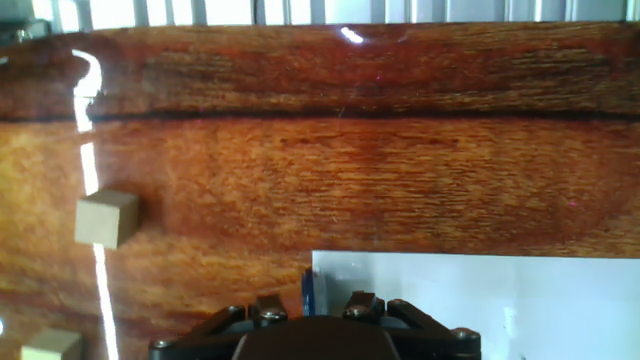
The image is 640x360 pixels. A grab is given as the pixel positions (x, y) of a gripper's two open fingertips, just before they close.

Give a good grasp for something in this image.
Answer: [[71, 203], [160, 224]]

